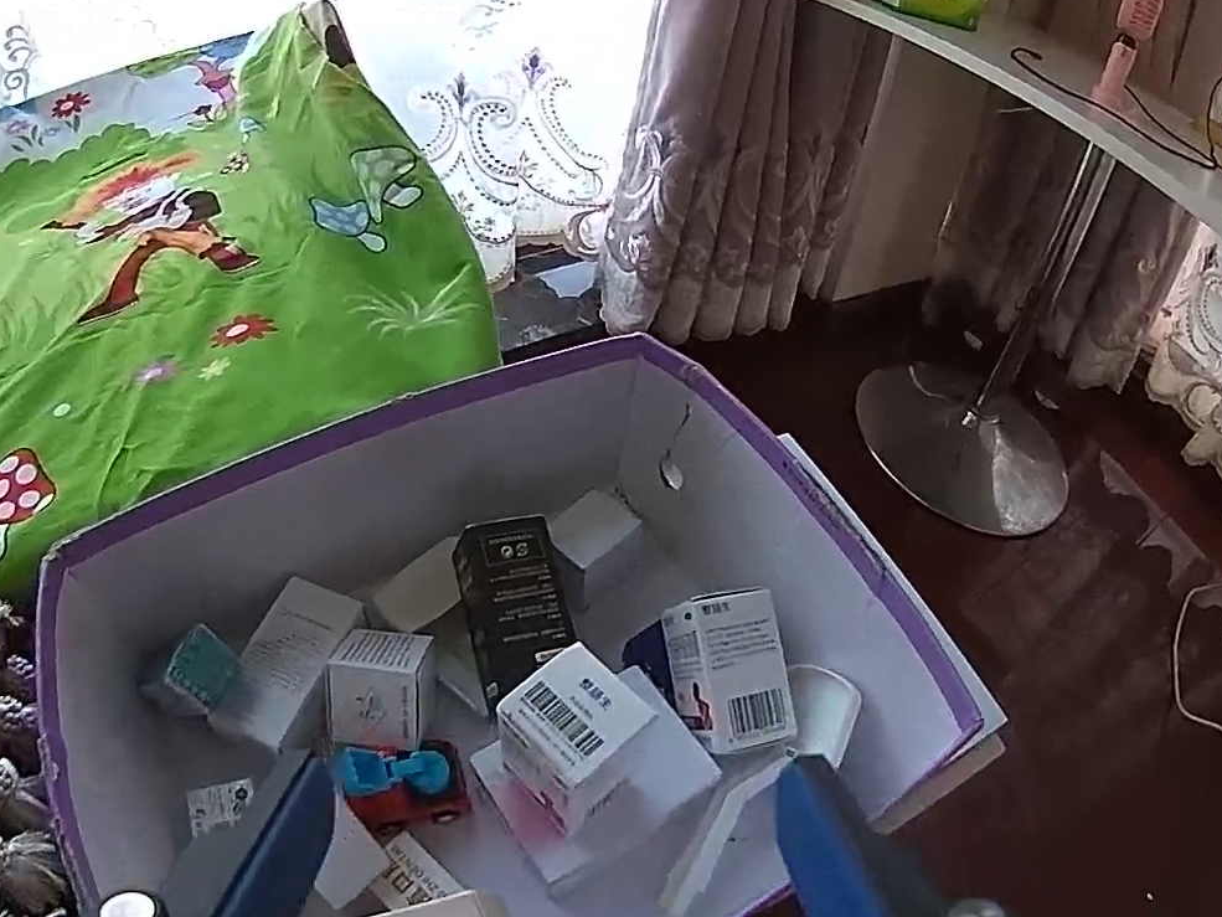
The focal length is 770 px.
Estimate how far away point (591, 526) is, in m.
0.383
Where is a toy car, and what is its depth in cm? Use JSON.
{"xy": [390, 791], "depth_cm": 30.3}
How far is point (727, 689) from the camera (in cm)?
31.6
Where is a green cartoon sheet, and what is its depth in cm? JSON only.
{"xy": [72, 303], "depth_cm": 39.6}
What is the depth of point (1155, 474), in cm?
119.8
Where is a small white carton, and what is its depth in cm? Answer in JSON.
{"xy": [568, 729], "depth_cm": 24.9}
